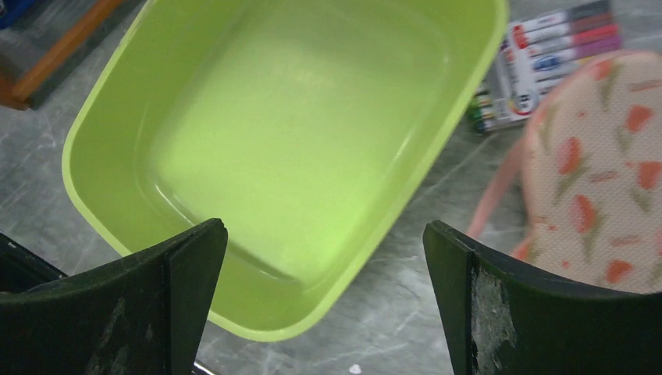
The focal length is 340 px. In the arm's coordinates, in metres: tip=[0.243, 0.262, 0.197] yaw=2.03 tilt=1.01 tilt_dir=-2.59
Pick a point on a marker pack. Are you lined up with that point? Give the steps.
Marker pack: pixel (546, 58)
Spot straight below the gripper: (359, 230)
Offset right in the picture ≈ 0.175 m
Offset up in the picture ≈ 0.159 m
Picture right, in the arm's axes = (cos(yaw), sin(yaw)) = (cos(2.03), sin(2.03)) = (-0.443, 0.896)
Picture up, in the arm's axes = (-sin(yaw), cos(yaw)) = (-0.896, -0.443)
Move = offset right · picture right + offset up · picture up = 0.175 · (-0.443, 0.896) + 0.159 · (-0.896, -0.443) = (-0.220, 0.086) m
New position = tip + move = (0.243, 0.262) + (-0.220, 0.086) = (0.023, 0.348) m
Length of the move = √((-0.220)² + 0.086²) = 0.236 m
Lined up (within 0.02 m)? 0.236 ≥ 0.02, so no
